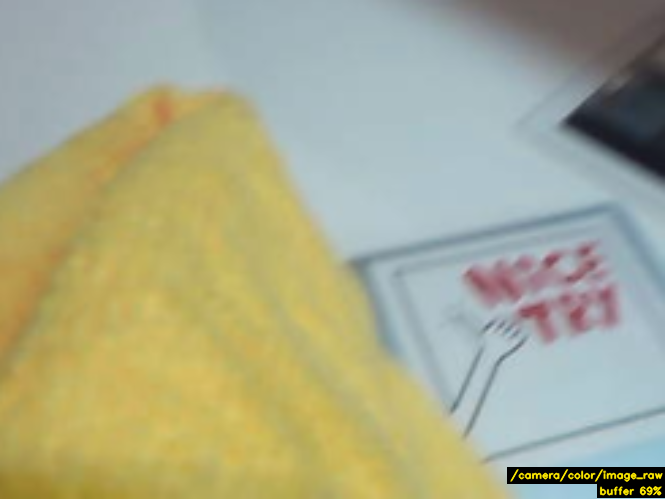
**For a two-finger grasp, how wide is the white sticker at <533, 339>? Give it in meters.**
To grasp the white sticker at <533, 339>, the gripper must open about 0.088m.

